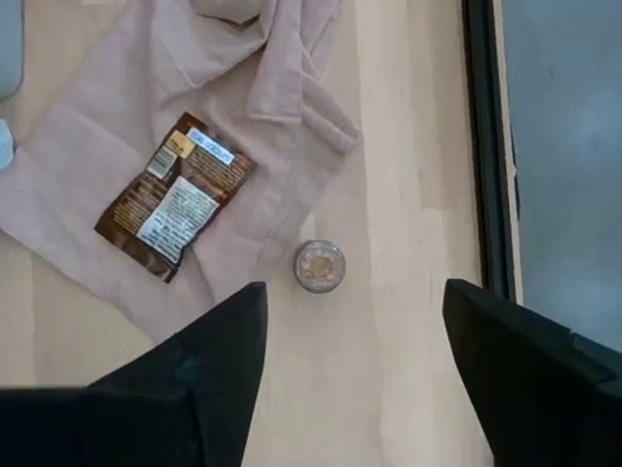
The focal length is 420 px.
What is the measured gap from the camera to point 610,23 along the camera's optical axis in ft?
4.481

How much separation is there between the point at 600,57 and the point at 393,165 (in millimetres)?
1408

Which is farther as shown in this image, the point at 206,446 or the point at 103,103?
the point at 103,103

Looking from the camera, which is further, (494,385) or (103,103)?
(103,103)

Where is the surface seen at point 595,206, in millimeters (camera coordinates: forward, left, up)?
(1328, -905, 85)

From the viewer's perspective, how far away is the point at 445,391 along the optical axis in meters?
0.368

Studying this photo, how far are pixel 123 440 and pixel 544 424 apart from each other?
62mm

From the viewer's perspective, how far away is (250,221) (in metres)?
0.358

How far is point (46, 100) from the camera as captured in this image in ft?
1.159

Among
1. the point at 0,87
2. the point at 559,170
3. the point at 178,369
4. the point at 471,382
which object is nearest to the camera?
the point at 178,369

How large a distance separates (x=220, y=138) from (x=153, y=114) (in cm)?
5.9

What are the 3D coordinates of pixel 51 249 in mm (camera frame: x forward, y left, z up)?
(344, 213, -13)

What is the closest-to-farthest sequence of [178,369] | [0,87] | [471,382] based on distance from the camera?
[178,369]
[471,382]
[0,87]

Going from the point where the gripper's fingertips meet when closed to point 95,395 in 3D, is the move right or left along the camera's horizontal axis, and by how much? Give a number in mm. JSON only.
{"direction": "left", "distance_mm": 31}

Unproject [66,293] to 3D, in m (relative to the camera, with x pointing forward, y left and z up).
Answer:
(0.346, 0.201, -0.050)

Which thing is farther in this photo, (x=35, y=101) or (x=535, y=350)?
(x=35, y=101)

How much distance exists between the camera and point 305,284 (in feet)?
1.020

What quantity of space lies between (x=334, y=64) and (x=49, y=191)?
10.47 inches

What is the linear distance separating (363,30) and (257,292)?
34.8 cm

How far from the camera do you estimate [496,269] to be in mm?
357

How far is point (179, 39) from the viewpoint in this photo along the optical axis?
1.154 ft

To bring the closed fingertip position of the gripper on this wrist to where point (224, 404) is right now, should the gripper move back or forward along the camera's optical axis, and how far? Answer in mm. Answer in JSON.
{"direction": "back", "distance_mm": 34}

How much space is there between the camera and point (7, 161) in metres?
0.338

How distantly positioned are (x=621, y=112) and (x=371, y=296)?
1.442m

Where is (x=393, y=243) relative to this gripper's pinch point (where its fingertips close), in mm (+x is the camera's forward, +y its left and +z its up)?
(261, -61, 10)

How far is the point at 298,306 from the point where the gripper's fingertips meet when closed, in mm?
257

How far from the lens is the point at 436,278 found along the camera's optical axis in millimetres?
372
